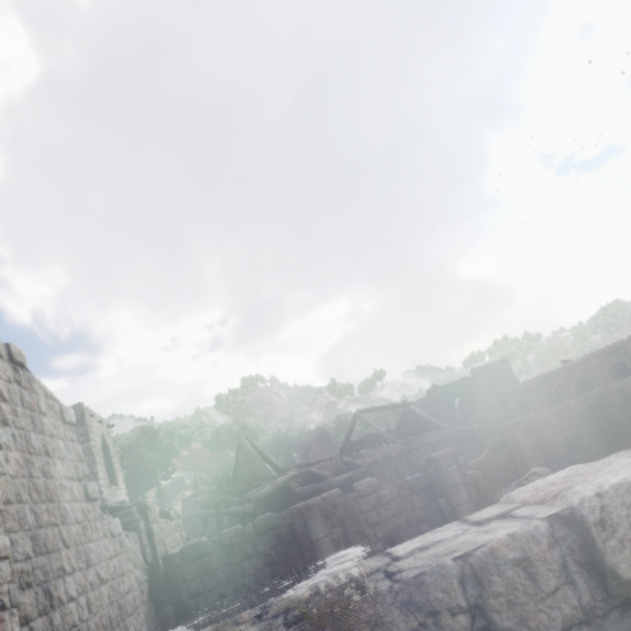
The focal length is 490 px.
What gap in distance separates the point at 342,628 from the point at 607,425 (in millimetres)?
24225

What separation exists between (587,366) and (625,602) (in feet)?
93.9

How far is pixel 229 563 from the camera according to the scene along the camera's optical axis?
569 inches

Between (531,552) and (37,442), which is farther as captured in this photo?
(37,442)

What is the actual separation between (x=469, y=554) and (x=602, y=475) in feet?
2.53

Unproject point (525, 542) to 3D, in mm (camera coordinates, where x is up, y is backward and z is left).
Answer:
(-957, -1908, -883)

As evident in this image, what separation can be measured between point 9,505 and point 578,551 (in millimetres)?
9193

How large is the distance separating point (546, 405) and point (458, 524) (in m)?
30.2

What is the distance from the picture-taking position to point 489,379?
42058 mm

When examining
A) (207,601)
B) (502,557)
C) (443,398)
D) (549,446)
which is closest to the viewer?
(502,557)

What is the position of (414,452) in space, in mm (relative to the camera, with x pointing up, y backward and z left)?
(-9523, -32071, -6877)

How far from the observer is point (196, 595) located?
46.2 ft

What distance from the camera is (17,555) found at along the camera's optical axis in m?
8.00

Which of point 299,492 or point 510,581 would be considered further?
point 299,492

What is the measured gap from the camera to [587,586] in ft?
6.10

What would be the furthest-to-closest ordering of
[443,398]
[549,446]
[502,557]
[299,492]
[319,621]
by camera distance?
1. [443,398]
2. [299,492]
3. [549,446]
4. [502,557]
5. [319,621]

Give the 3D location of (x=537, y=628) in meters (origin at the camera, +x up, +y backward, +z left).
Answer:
(-1.26, -1.79, -0.89)

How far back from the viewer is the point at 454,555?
190 cm

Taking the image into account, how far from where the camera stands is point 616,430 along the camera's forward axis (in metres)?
20.9

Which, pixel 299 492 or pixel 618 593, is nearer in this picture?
pixel 618 593

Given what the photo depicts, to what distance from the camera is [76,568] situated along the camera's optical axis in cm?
983

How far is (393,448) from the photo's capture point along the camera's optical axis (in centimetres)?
3156

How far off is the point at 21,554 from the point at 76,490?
304cm
